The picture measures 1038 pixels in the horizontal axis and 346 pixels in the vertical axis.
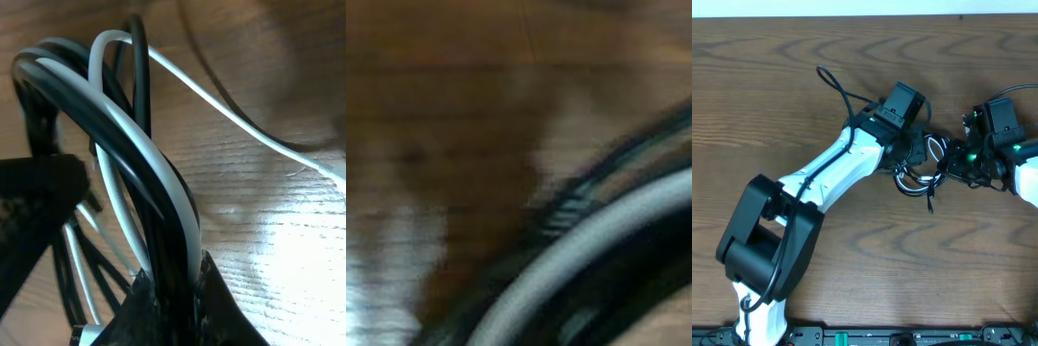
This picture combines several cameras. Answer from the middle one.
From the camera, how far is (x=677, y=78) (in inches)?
5.35

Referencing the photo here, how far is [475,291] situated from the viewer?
5.21 inches

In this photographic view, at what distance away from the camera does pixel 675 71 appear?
5.34 inches

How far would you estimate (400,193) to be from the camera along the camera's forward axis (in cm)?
13.2

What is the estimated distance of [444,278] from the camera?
13.6cm

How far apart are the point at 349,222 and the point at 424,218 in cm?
1.2

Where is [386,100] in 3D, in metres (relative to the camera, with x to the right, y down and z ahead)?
(-0.021, -0.012, 0.128)

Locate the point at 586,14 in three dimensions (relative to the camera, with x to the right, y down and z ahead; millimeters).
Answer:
(13, -29, 131)

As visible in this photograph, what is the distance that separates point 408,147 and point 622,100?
0.128 feet

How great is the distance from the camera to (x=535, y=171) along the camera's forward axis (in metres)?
0.14

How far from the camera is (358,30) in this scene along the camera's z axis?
0.12 meters

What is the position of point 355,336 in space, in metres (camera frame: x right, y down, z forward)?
(-0.028, 0.029, 0.136)

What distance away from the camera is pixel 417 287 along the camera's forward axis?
13.6cm

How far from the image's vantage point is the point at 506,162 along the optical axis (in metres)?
0.13
